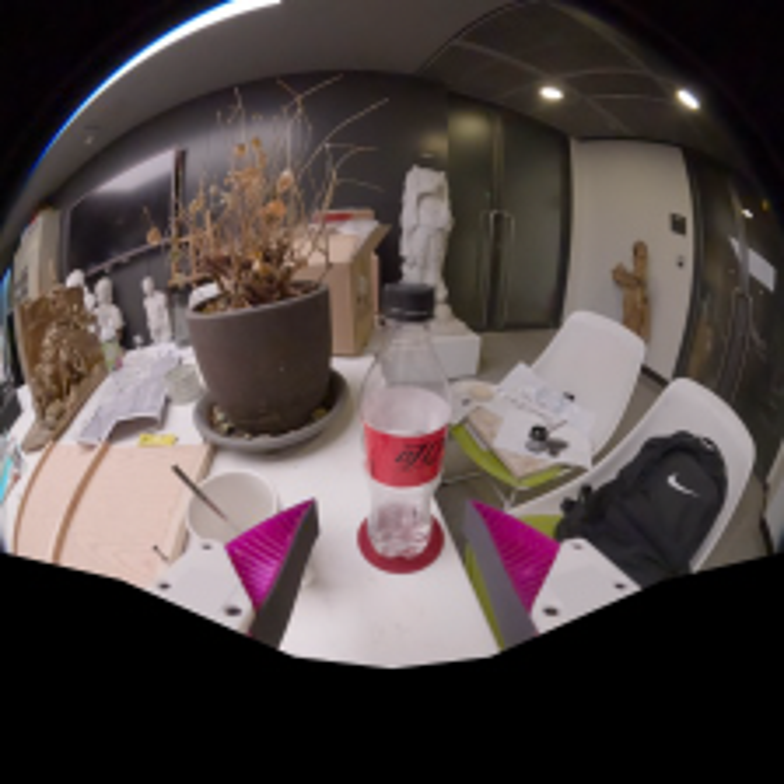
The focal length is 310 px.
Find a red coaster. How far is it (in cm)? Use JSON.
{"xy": [435, 547], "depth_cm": 27.9}
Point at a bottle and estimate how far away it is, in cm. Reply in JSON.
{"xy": [404, 407], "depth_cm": 17.8}
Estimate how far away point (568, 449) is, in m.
0.77
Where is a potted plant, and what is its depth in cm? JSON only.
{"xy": [264, 344], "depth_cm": 34.5}
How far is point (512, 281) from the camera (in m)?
2.99
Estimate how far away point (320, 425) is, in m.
0.41
